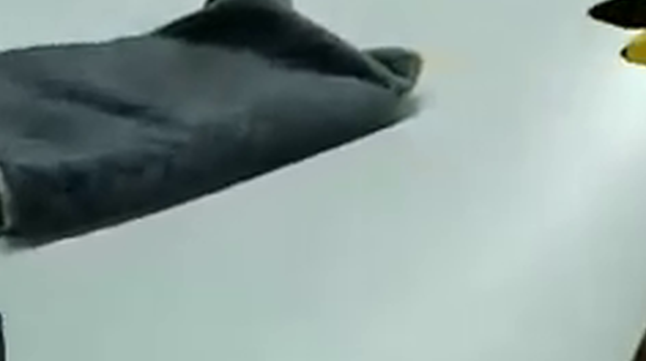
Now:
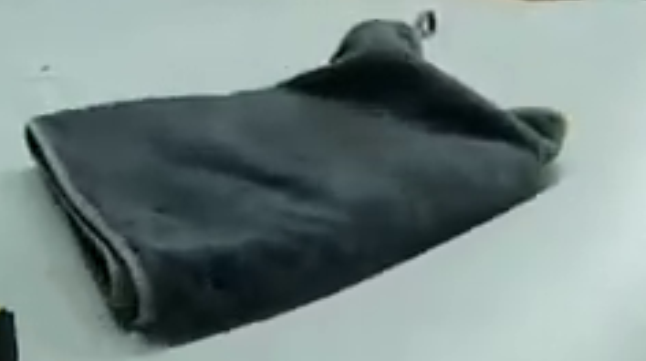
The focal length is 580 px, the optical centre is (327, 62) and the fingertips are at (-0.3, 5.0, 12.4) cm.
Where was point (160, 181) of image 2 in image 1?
[30, 113]
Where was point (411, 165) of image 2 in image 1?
[265, 97]
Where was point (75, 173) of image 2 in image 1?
out of view
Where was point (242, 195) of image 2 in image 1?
[98, 122]
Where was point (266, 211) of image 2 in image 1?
[118, 134]
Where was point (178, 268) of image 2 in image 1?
[39, 181]
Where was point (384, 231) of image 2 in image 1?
[223, 150]
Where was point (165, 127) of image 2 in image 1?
[44, 69]
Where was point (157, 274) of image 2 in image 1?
[19, 186]
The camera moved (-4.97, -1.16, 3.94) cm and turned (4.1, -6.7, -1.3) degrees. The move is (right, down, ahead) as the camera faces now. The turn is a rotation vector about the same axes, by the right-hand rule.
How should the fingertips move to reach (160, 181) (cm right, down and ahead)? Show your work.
Match in image 1: (30, 113)
Lens distortion: too large to triangulate
Estimated depth ≈ 28.2 cm
Right of the camera ≈ -8.5 cm
Down from the camera ≈ 6.1 cm
From the fingertips = (right, down, depth) - fingertips = (-8.5, 6.1, 28.2) - (-0.3, 5.0, 12.4) = (-8.2, 1.1, 15.8) cm
If I closed now, would that point be between the fingertips? no
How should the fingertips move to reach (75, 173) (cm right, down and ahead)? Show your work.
Match in image 1: out of view, so can't triangulate
Estimated depth ≈ 27.8 cm
Right of the camera ≈ -13.1 cm
Down from the camera ≈ 5.8 cm
From the fingertips = (right, down, depth) - fingertips = (-13.1, 5.8, 27.8) - (-0.3, 5.0, 12.4) = (-12.8, 0.8, 15.4) cm
If I closed now, would that point be between the fingertips? no
